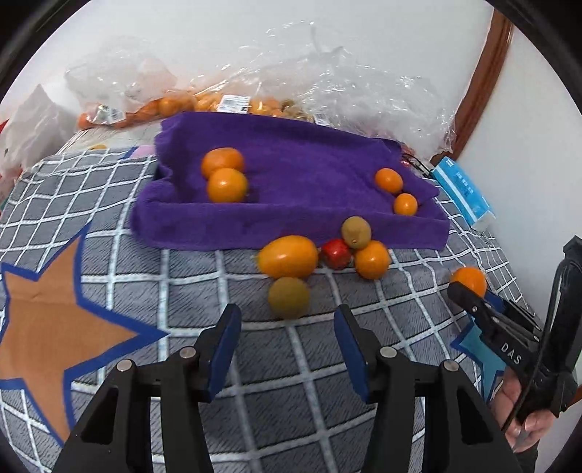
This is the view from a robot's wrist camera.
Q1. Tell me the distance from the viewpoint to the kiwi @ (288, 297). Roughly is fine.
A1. Estimated at 0.13 m.

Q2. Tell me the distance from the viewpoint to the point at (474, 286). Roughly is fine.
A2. Estimated at 0.15 m.

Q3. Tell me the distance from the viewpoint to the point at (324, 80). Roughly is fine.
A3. Estimated at 0.33 m.

